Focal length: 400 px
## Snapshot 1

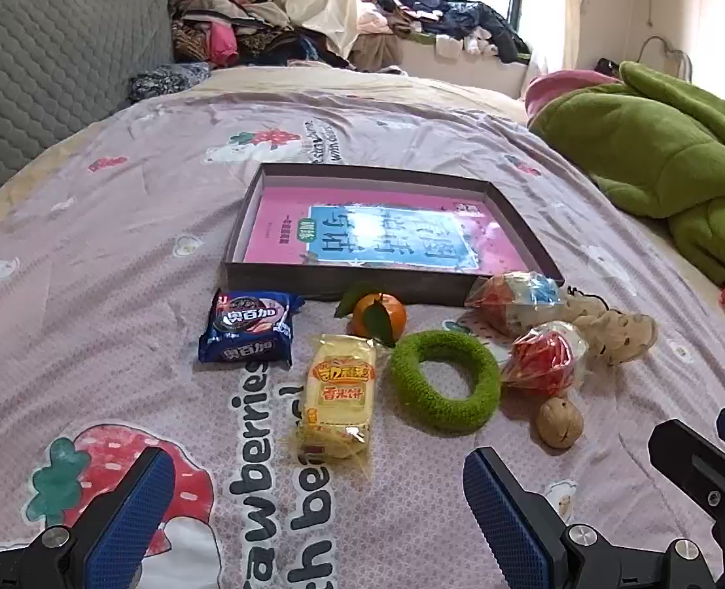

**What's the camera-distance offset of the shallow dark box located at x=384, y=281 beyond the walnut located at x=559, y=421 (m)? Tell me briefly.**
It's 0.105 metres deeper.

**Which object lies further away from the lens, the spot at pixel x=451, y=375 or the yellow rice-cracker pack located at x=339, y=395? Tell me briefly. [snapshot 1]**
The spot at pixel x=451, y=375 is deeper.

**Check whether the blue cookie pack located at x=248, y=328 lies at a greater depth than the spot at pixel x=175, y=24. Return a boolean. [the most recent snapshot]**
false

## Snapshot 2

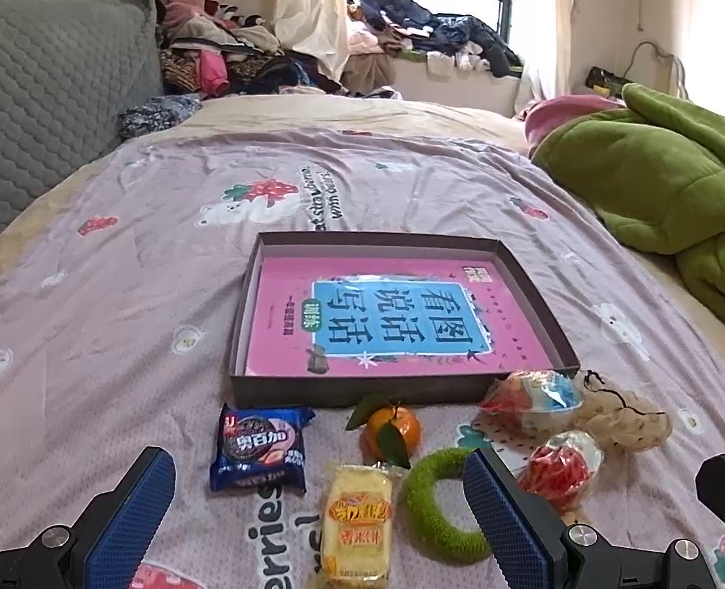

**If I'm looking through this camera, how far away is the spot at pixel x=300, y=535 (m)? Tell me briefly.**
Somewhere near 0.214 metres.

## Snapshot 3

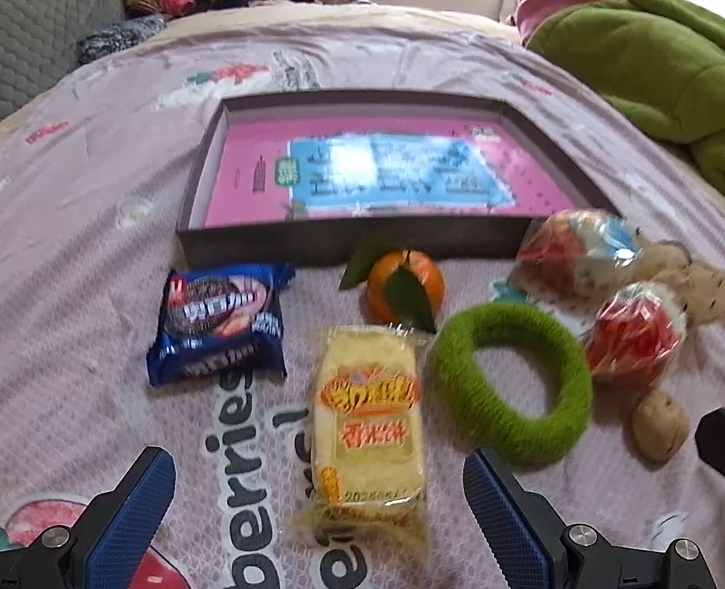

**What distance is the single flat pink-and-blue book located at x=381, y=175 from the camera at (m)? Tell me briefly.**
0.303 metres or so.

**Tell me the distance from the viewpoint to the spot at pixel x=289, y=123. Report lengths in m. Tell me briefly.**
Its depth is about 0.366 metres.

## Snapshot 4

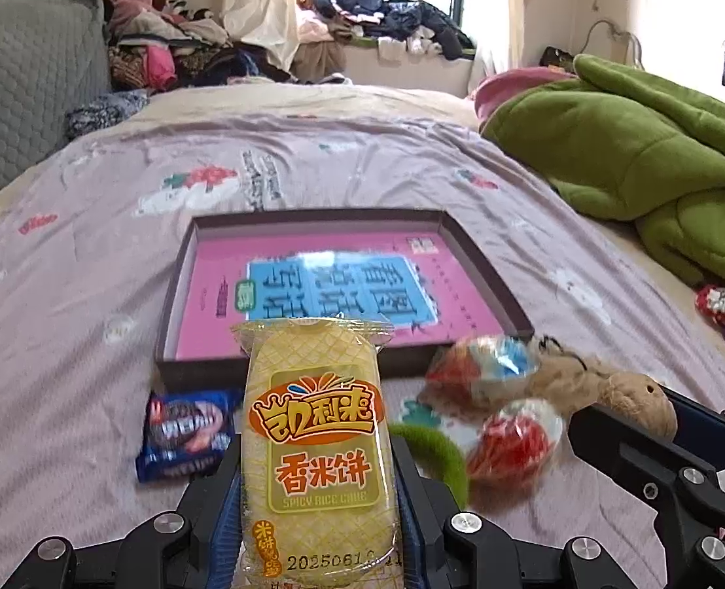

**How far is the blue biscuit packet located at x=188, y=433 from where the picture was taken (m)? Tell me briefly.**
I'd say 0.218 metres.

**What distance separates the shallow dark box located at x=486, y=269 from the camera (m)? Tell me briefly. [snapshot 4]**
Looks like 0.397 metres.

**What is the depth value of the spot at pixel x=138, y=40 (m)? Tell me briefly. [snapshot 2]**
Close to 1.143 metres.

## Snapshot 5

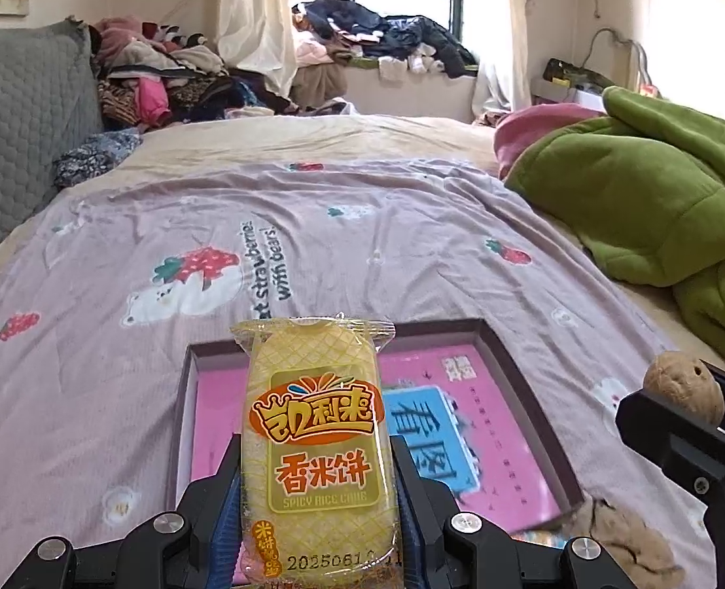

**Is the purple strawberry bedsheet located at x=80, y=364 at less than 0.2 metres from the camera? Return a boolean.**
false

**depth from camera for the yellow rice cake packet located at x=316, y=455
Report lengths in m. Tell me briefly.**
It's 0.094 metres away.

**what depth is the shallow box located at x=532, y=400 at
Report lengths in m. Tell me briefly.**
Close to 0.328 metres.

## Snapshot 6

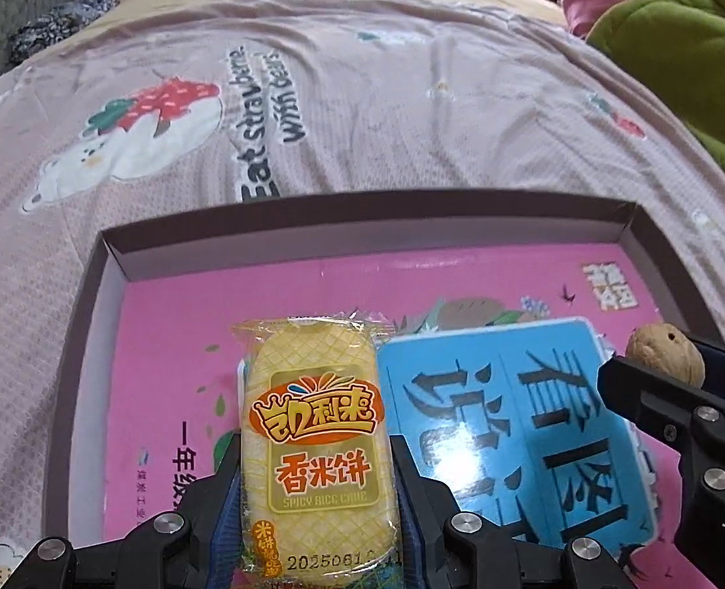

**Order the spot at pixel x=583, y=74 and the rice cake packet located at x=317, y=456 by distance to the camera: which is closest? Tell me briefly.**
Should be the rice cake packet located at x=317, y=456.

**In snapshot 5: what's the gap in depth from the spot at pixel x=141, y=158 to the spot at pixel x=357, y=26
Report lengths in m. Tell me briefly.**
It's 1.403 metres deeper.

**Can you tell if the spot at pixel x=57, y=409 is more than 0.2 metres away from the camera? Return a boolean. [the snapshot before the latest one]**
true

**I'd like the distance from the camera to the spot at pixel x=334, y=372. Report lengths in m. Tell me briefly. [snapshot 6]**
About 0.111 metres.

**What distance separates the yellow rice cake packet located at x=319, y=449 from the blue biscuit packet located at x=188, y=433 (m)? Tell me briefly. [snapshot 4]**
I'd say 0.162 metres.

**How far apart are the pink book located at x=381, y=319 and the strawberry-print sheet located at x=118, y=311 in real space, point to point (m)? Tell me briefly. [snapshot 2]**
0.269 metres or so.

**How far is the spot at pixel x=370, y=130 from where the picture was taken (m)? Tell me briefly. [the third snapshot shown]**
It's about 0.361 metres away.

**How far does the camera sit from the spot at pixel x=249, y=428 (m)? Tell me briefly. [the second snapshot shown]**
Looks like 0.256 metres.

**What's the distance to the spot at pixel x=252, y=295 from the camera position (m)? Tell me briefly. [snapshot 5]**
0.464 metres.

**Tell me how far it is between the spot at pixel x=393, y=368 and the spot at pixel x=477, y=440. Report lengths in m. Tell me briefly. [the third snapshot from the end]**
That's roughly 0.088 metres.

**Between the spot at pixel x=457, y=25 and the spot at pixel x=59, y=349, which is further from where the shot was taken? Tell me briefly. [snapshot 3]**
The spot at pixel x=457, y=25 is farther.

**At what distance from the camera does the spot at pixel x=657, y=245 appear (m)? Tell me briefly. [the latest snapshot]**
I'd say 0.193 metres.

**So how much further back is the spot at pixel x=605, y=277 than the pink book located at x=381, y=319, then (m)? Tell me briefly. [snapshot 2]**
It's 0.120 metres deeper.

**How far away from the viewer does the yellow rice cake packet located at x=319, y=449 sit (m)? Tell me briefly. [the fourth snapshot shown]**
0.095 metres, roughly.

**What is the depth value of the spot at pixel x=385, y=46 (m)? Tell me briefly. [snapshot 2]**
I'd estimate 2.365 metres.

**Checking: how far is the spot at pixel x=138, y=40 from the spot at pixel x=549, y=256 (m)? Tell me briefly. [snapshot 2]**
Straight line: 1.555 metres.

